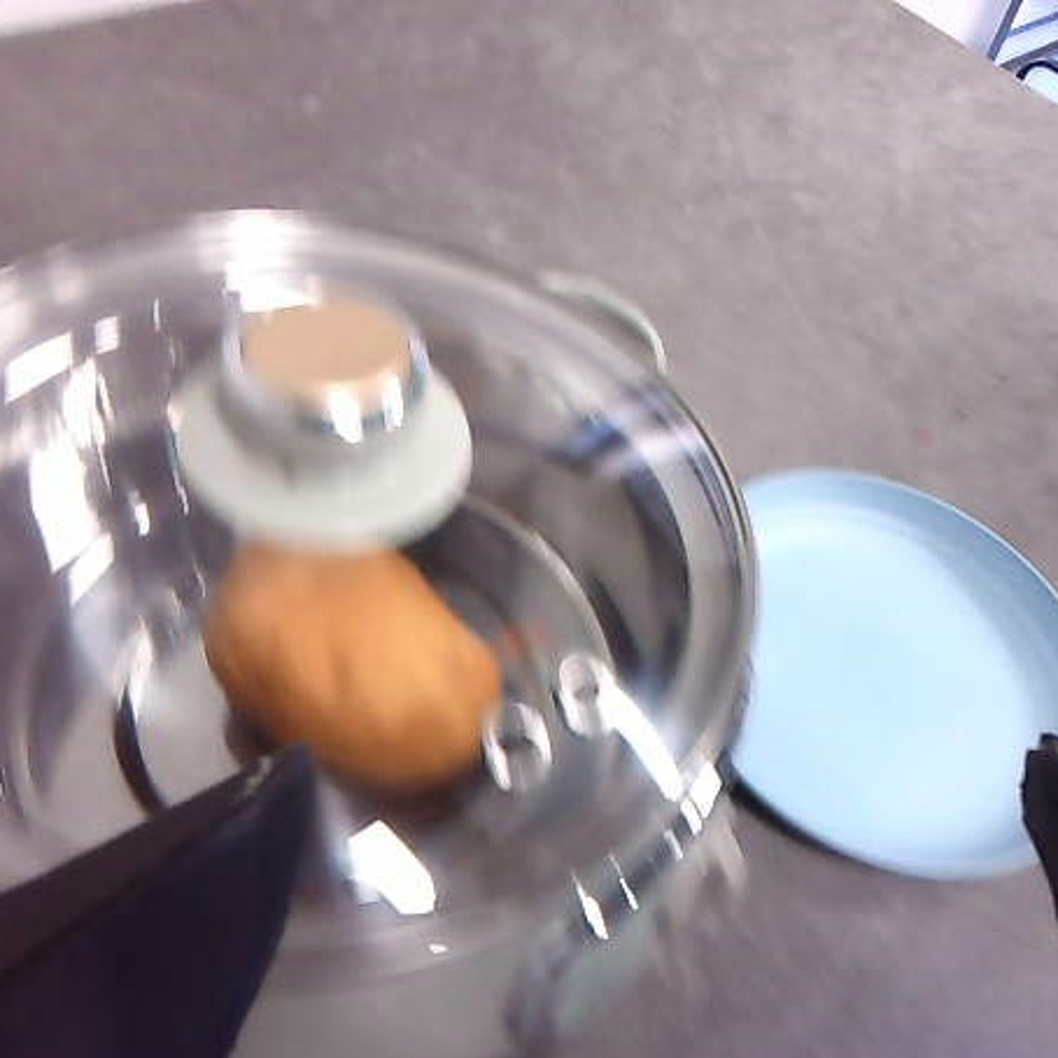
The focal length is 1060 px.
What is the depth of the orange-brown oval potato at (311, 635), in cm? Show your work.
Real span ~ 8.6 cm
Opposite edges: (219, 592), (482, 716)
Apparent span = sqrt((482 - 219)**2 + (716 - 592)**2) = 291 px
Distance = focal length * real span / apparent span = 1060 * 8.6 / 291 = 31.3 cm
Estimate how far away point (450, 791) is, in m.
0.320
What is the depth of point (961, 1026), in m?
0.388
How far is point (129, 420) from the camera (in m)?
0.320
